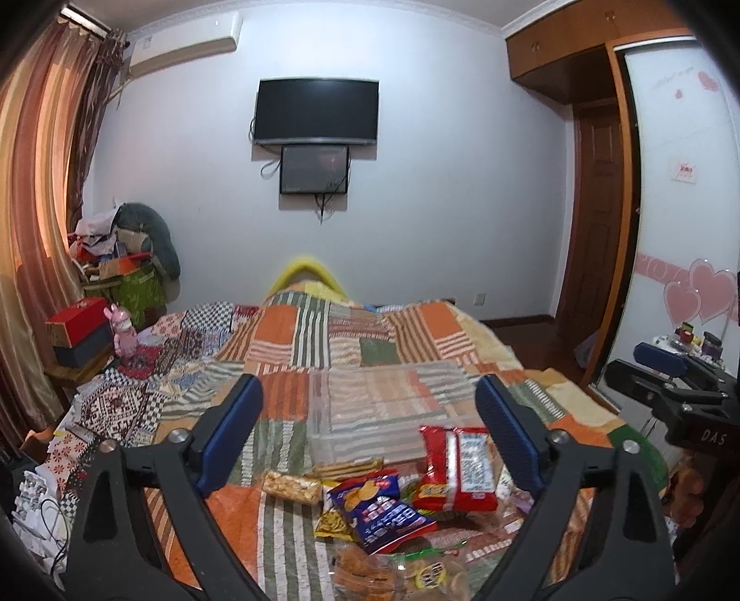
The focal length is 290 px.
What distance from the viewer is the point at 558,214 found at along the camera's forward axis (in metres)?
2.01

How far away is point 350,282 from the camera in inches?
73.09

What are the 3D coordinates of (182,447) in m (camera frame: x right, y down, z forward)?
(-0.058, 0.045, 0.064)

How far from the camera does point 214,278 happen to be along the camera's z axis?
164.9 centimetres

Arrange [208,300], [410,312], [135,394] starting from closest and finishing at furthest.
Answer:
[135,394] < [410,312] < [208,300]

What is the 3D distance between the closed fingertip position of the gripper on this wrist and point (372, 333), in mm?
712

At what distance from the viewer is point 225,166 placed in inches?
56.84

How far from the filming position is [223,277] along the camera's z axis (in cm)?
165.9

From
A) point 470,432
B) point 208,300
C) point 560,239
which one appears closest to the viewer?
point 470,432

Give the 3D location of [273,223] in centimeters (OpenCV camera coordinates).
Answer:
(-60.0, -46.6, 162.7)

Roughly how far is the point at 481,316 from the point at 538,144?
1532 millimetres

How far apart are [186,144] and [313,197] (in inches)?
37.40

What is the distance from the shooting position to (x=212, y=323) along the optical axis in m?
1.03

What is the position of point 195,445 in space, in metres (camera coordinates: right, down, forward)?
(-0.054, 0.045, 0.066)

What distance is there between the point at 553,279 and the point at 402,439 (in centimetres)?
247.3

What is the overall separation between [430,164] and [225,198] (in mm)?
1331

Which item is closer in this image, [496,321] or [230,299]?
[230,299]

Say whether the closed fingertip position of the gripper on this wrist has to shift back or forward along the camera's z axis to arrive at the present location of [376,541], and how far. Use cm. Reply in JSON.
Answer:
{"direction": "forward", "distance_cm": 8.0}

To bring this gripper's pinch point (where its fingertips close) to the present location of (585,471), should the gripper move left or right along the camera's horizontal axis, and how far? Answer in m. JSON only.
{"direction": "right", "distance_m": 0.062}

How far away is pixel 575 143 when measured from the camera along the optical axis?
5.617 ft

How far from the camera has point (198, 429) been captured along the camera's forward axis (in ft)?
0.24

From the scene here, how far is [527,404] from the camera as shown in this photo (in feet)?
1.49

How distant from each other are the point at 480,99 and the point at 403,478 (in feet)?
7.34

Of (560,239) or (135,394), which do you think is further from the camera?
(560,239)

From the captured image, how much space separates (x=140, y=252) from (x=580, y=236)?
3.19m

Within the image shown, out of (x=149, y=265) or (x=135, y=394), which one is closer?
(x=135, y=394)

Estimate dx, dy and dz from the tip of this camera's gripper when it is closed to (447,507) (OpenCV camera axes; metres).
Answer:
(0.080, 0.182, 0.099)
